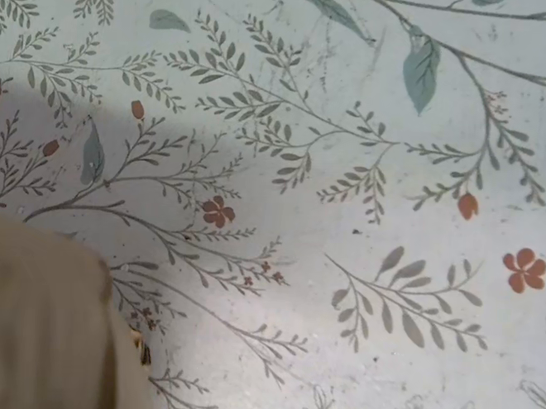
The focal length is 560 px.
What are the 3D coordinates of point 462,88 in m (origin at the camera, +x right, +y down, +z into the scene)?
(0.082, -0.052, 0.291)

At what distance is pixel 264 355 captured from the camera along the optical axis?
0.891 ft

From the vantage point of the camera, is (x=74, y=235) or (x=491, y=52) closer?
(x=74, y=235)

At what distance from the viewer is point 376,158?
285 mm

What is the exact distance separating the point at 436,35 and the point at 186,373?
0.623ft

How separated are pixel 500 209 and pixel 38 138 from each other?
21.7 centimetres

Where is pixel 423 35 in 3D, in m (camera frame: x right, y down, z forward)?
(0.067, -0.077, 0.293)

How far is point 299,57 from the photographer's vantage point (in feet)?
0.947

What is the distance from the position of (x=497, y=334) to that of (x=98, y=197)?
0.182m

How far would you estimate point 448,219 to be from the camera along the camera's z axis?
283mm

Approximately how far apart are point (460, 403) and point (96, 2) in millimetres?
243

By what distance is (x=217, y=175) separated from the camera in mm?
280

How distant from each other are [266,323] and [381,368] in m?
0.049

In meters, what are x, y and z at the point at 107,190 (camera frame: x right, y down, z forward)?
(-0.084, -0.006, 0.275)

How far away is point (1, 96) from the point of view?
277 mm

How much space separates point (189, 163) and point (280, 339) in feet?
0.283

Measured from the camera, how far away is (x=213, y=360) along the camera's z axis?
0.270 metres

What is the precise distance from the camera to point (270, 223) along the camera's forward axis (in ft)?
0.914

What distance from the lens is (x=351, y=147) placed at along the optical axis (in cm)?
28.5
